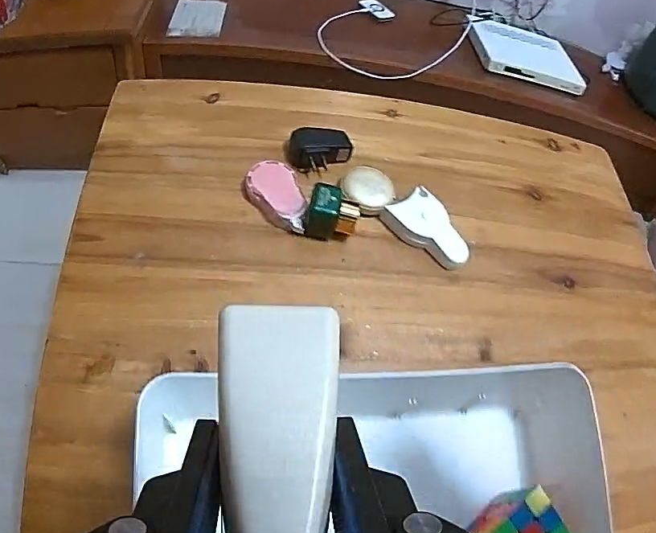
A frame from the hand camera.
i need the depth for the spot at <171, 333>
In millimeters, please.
352 millimeters
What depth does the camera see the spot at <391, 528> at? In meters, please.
0.077 meters
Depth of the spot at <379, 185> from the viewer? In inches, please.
17.5 inches
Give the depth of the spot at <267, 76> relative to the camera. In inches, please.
42.9 inches
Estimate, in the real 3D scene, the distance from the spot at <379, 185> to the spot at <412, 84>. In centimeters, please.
76.9 centimeters
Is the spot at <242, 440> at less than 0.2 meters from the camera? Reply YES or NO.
YES
